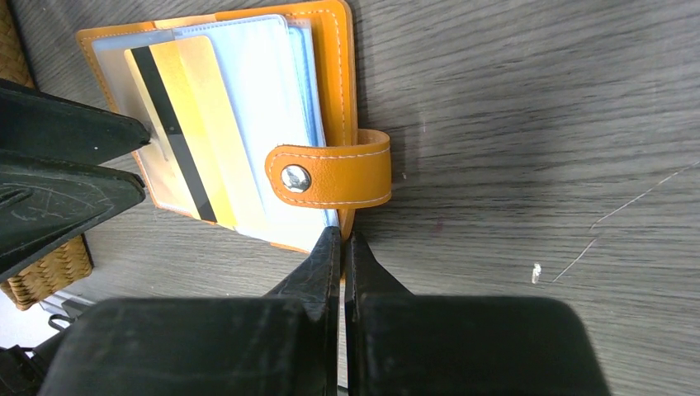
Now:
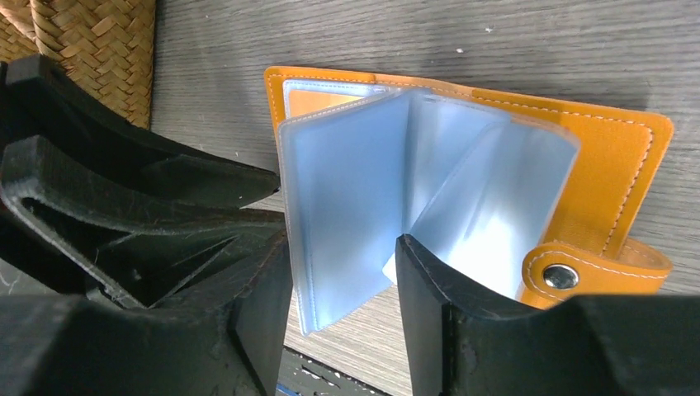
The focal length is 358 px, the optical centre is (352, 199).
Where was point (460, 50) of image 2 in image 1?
out of view
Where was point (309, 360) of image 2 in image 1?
hidden
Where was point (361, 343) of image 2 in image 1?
hidden
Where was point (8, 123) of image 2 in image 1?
out of view
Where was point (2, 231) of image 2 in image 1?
out of view
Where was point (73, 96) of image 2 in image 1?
out of view
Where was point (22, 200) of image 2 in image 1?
out of view
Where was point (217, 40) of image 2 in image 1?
[58, 30]
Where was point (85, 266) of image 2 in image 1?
out of view
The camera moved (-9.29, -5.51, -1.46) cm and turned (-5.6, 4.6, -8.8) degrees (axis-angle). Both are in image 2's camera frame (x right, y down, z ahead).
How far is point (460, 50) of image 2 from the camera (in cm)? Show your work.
In image 1: out of view, so can't triangulate
Depth ≈ 13.2 cm
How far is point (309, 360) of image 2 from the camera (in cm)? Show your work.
In image 1: hidden, so can't triangulate
Depth ≈ 29.5 cm
